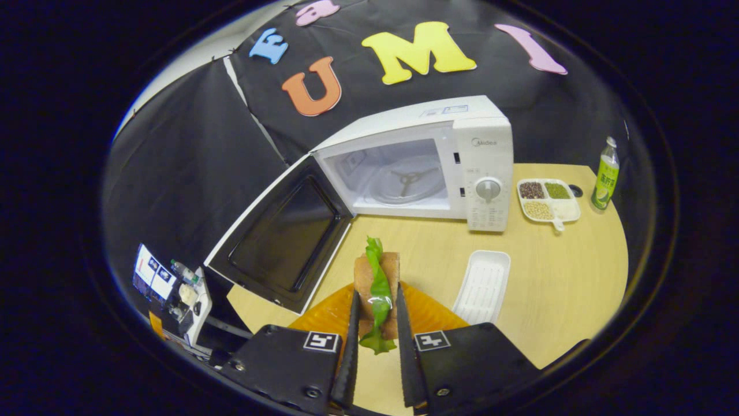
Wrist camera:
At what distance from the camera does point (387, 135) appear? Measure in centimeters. The depth of point (387, 135) is 29.4cm.
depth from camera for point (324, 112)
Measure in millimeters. Seen from the camera, point (324, 112) lies at a depth of 658mm.
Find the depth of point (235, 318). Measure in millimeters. The camera is separated from point (235, 318) by 720mm.
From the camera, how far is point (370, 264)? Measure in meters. The z-distance from the camera to point (370, 264) is 0.136m.
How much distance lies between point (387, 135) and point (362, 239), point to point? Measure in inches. Between point (387, 135) and point (362, 239), the distance is 11.2in.
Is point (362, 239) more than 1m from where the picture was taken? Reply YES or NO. NO
